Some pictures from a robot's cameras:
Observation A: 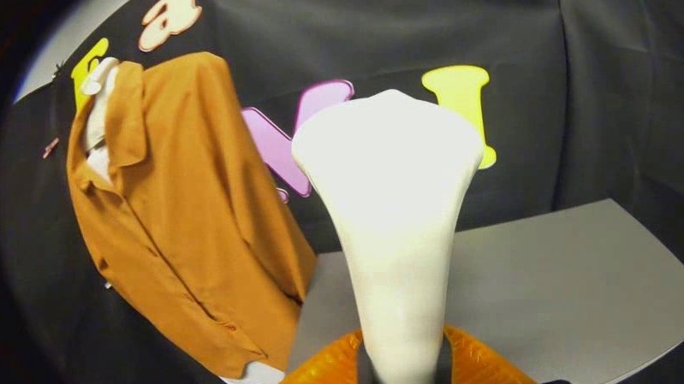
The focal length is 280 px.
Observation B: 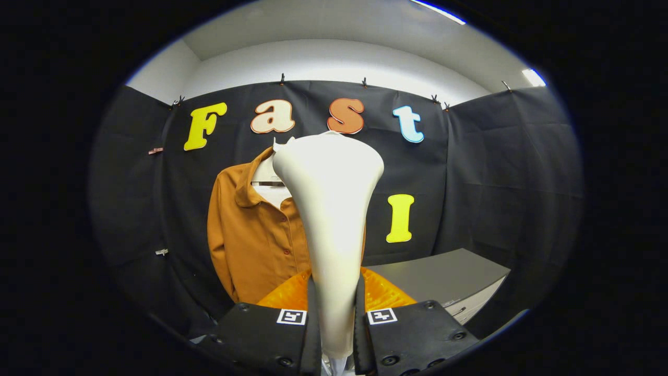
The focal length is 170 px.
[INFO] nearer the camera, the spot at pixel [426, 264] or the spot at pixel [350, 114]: The spot at pixel [426, 264].
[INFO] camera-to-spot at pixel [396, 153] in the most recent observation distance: 87.0 cm.
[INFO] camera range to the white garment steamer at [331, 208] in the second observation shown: 10.7 cm.
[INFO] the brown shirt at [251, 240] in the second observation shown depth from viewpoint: 38.5 cm.
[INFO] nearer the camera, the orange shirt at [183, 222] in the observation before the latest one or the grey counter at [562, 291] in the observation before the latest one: The grey counter.
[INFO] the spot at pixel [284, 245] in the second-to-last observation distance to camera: 34.2 cm.
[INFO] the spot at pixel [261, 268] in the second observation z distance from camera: 38.4 cm.
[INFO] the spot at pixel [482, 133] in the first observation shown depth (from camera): 62.5 cm.
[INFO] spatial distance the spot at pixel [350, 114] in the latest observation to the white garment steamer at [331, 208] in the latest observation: 86.3 cm.
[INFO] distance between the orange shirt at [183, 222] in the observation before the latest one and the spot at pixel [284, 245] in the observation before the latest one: 13.7 cm.
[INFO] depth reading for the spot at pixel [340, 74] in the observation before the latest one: 60.0 cm.
